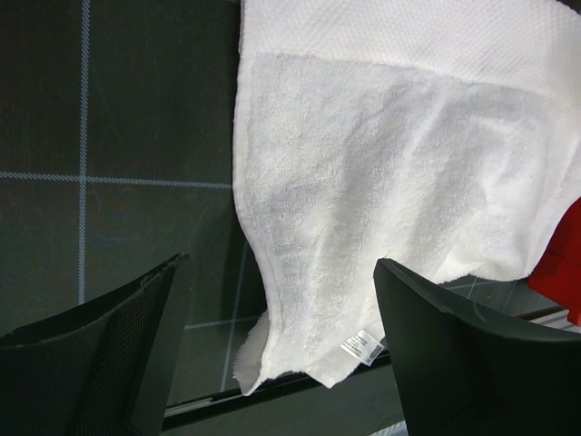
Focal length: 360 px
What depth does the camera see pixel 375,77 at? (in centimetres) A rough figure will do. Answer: Relative to the camera, pixel 375,77 sits at a depth of 26 cm.
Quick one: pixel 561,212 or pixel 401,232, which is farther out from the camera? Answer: Given pixel 401,232 and pixel 561,212, the farther one from the lens is pixel 561,212.
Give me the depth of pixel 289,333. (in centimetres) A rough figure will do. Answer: The distance from the camera to pixel 289,333 comes out to 22 cm.
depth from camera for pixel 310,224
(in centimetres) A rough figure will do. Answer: The distance between the lens and pixel 310,224 is 25 cm.
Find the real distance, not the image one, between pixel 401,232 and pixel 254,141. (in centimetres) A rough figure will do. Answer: The vector from pixel 401,232 to pixel 254,141 has a length of 13 cm.
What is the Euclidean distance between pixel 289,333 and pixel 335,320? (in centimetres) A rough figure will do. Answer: The vector from pixel 289,333 to pixel 335,320 has a length of 4 cm.
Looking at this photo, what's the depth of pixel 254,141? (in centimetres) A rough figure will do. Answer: The distance from the camera to pixel 254,141 comes out to 23 cm.
